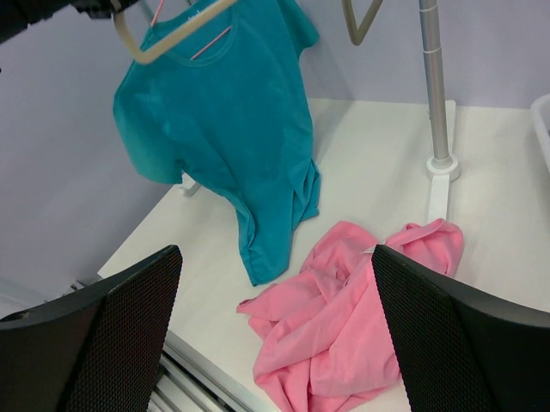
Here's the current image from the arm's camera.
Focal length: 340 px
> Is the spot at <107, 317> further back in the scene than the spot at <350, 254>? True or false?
False
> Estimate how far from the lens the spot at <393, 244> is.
Roughly 0.488 m
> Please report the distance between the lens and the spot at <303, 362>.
Roughly 0.467 m
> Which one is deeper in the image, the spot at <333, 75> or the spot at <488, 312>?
The spot at <333, 75>
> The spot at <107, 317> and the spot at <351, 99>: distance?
Roughly 0.884 m
